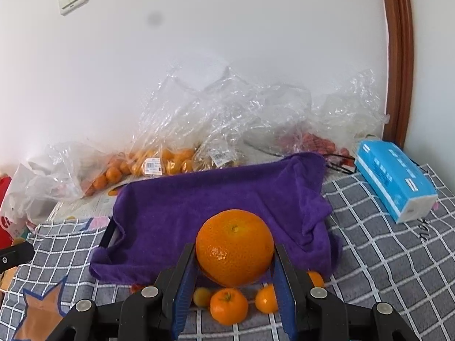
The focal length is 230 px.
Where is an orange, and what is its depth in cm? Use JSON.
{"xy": [234, 246], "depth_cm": 10.1}
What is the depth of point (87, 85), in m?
0.44
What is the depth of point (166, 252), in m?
0.32
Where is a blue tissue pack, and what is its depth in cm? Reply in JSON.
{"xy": [408, 195], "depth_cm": 25.0}
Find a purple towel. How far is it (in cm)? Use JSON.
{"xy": [160, 215], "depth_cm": 38.3}
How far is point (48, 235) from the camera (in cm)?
36.9
